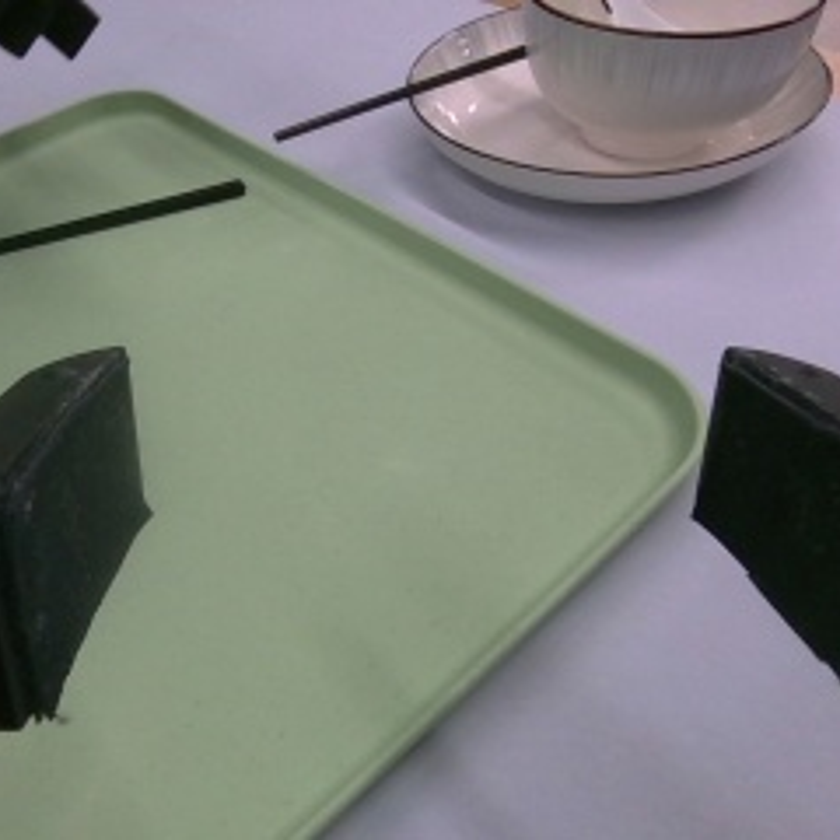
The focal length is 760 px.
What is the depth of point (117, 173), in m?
0.38
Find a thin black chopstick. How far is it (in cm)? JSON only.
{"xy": [225, 190], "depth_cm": 35.3}
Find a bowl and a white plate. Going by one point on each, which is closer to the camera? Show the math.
Bowl: at (652, 68), depth: about 27.7 cm
White plate: at (498, 131), depth: about 36.4 cm
Depths: 27.7 < 36.4
Answer: bowl
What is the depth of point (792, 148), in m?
0.34
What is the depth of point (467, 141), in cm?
35.8
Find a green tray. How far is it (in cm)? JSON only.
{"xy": [414, 446], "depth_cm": 23.9}
